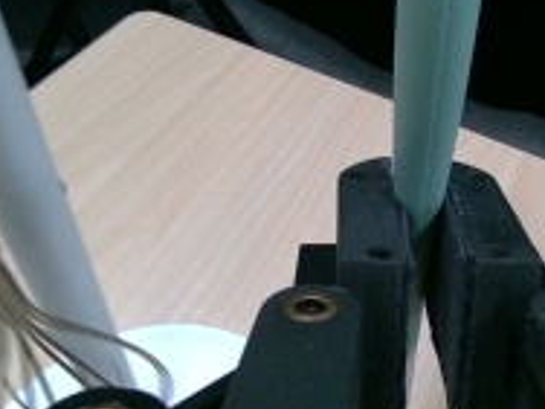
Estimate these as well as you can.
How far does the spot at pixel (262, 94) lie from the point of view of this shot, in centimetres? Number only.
59.1
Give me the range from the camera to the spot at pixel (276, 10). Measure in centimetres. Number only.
174.1
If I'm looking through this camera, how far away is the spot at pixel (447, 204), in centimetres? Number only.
9.3
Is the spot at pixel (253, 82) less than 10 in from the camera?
no
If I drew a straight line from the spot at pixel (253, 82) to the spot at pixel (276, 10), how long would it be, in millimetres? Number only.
1213
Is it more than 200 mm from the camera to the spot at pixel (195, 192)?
yes
